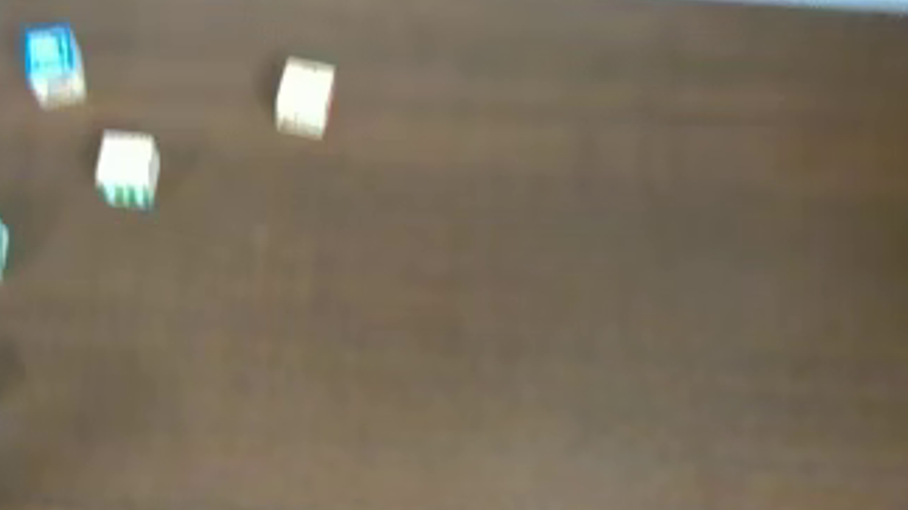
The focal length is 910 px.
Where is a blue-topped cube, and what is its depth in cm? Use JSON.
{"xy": [51, 46], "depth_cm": 57.0}
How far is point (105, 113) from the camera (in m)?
0.592
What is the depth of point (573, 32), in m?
0.635
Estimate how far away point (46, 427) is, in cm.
52.3
